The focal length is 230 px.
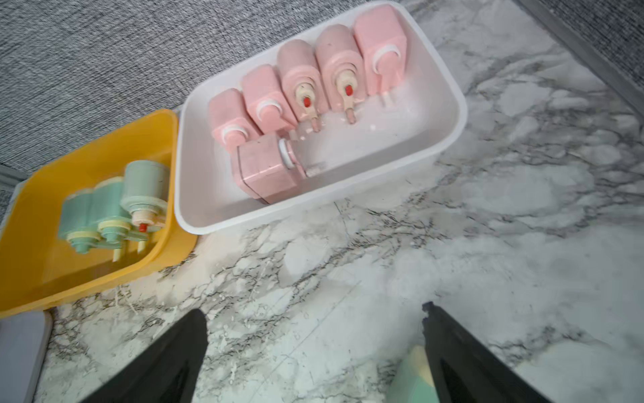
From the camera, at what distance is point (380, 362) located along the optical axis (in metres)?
0.23

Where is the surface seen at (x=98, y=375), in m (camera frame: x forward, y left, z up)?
(0.318, 0.304, -0.238)

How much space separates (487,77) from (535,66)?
0.06 metres

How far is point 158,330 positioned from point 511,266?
1.449 ft

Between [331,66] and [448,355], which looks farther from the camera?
[331,66]

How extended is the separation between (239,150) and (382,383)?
28.1 centimetres

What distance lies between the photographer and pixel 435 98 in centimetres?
26.6

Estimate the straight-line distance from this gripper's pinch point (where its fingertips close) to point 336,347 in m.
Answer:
0.18

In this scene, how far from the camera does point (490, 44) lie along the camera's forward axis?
328 mm

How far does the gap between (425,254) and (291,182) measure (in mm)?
177

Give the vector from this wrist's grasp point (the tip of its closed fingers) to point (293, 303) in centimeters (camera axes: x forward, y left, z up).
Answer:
(18.1, 2.6, -7.2)

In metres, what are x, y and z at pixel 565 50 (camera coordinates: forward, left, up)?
(0.294, -0.330, 0.177)

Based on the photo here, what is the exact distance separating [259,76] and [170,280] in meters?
0.31

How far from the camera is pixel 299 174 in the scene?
0.30 m

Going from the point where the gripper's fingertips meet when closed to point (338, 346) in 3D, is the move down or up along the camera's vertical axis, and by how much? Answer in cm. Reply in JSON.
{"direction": "down", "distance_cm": 10.2}

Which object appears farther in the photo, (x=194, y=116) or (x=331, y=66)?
(x=194, y=116)

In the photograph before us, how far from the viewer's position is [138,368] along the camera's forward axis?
0.07 meters

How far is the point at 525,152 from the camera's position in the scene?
261 millimetres

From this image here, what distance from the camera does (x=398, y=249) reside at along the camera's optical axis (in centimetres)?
26.4

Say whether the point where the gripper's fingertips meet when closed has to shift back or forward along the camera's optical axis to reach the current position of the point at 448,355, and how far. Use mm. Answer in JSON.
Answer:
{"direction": "back", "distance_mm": 17}

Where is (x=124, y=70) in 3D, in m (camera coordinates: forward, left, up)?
(0.454, 0.383, 0.237)

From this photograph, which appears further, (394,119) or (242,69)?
(242,69)

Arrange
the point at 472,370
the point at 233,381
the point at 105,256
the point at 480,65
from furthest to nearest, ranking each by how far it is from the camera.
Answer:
the point at 105,256, the point at 480,65, the point at 233,381, the point at 472,370

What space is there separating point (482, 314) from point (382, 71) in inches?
10.96

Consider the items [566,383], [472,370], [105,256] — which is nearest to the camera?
[472,370]

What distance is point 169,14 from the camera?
1.294 feet

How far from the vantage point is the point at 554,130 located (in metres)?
0.26
